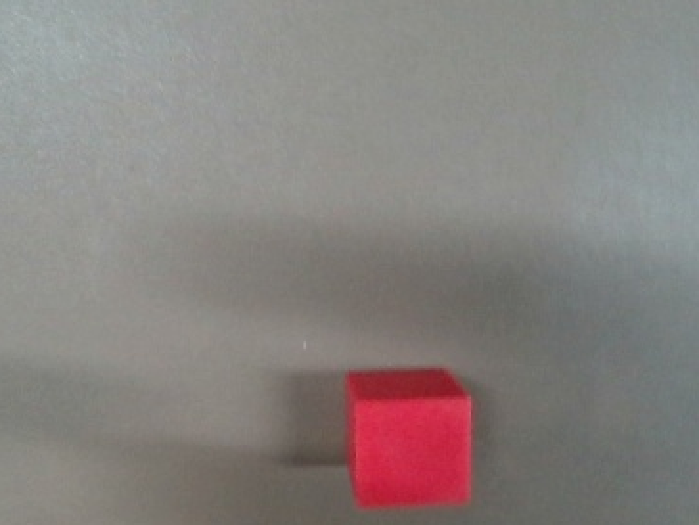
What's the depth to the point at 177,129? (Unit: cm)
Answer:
The distance between the camera and the point at 177,129 comes out to 24 cm.
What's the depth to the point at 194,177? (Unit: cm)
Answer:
The distance between the camera and the point at 194,177 comes out to 24 cm.
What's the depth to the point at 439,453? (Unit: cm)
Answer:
The distance between the camera and the point at 439,453 comes out to 22 cm.
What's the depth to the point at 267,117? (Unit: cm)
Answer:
The distance between the camera and the point at 267,117 comes out to 24 cm.
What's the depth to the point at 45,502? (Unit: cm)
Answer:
The distance between the camera and the point at 45,502 comes out to 24 cm.
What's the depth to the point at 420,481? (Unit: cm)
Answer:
The distance between the camera and the point at 420,481 comes out to 22 cm.
